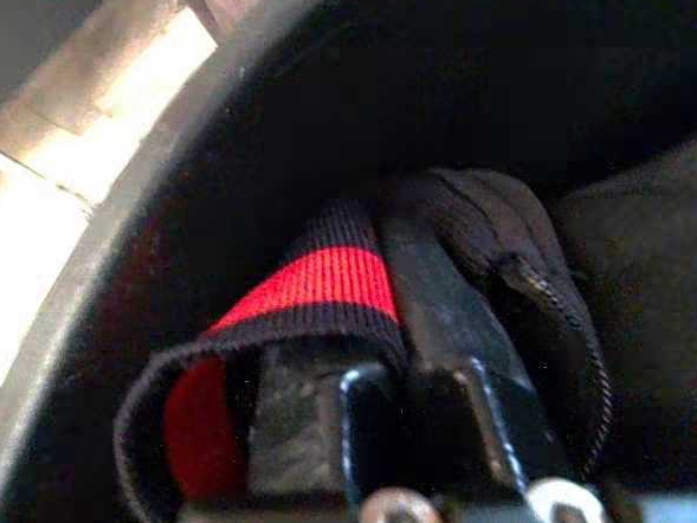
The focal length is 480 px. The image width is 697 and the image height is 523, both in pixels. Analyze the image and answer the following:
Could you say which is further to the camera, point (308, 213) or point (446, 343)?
point (308, 213)

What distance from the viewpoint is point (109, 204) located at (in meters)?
0.061

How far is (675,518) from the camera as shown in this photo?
0.062 meters

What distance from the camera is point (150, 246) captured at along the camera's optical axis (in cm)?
6.4

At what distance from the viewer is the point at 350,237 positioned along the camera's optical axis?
6.9 centimetres

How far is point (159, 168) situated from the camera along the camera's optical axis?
0.200 feet

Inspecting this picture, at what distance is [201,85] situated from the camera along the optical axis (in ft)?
0.202

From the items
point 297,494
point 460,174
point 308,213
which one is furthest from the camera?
point 460,174

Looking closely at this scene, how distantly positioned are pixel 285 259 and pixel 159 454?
0.030 metres

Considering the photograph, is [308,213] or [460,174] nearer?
[308,213]

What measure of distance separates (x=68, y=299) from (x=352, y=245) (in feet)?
0.120

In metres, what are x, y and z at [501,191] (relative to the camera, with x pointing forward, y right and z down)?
(0.105, 0.034, -0.016)

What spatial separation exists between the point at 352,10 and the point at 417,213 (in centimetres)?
3.7

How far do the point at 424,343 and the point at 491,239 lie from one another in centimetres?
4.2

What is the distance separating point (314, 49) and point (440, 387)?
0.157ft

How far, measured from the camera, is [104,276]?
0.195ft

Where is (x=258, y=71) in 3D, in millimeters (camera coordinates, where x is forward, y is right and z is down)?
(63, -12, -25)

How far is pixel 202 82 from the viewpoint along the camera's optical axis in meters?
0.062

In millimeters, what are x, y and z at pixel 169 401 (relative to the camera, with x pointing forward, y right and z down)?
(60, -23, 18)

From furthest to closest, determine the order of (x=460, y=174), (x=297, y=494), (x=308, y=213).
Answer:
(x=460, y=174)
(x=308, y=213)
(x=297, y=494)

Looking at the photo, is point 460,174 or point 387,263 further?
point 460,174

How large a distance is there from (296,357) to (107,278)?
0.089 ft

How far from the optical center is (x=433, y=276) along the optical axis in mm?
65
